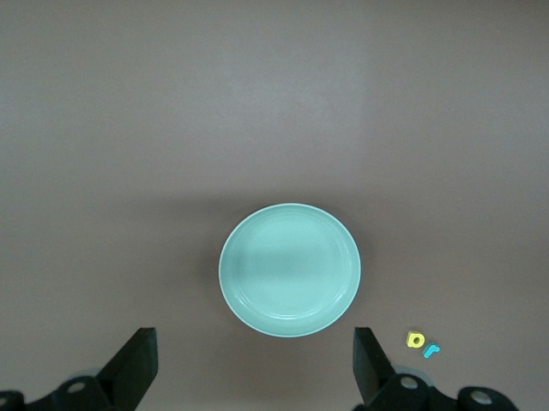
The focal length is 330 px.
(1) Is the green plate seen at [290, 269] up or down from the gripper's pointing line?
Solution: down
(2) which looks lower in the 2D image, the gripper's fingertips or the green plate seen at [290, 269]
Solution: the gripper's fingertips
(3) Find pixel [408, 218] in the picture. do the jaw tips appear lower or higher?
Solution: lower
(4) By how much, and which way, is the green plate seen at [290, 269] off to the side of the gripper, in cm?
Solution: right by 2.9 cm
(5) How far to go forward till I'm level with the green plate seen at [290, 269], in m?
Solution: 0.317 m
